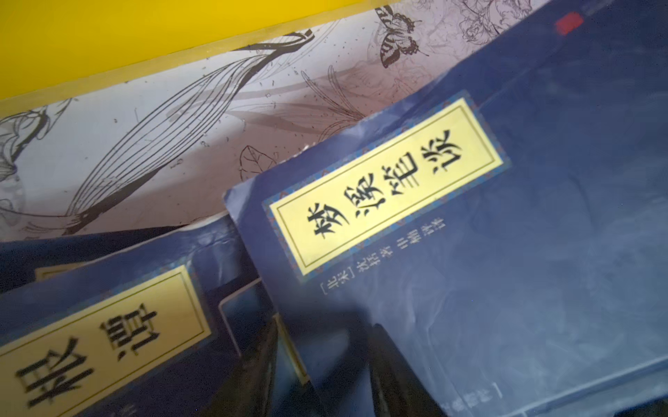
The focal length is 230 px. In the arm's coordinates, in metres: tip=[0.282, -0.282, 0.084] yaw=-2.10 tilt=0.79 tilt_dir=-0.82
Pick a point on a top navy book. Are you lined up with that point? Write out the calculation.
Top navy book: at (506, 253)
Where the gripper would land if it went straight down: (316, 336)
Offset right in the image ~ 0.070 m
Offset up in the image ~ 0.031 m
Image right, in the arm's axes = (cos(yaw), sin(yaw)) = (cos(-2.10), sin(-2.10)) = (-0.505, -0.863)
Image up, in the arm's axes = (-sin(yaw), cos(yaw)) = (0.863, -0.505)
Move = offset right * image right + offset up * image up = 0.070 * (-0.505, -0.863) + 0.031 * (0.863, -0.505) = (-0.009, -0.076) m
Target = tip + move = (0.282, -0.282) + (-0.009, -0.076) = (0.273, -0.358) m
Length of the move = sqrt((-0.009)**2 + (-0.076)**2) = 0.077 m
Lined up (within 0.02 m)? 0.077 >= 0.02, so no
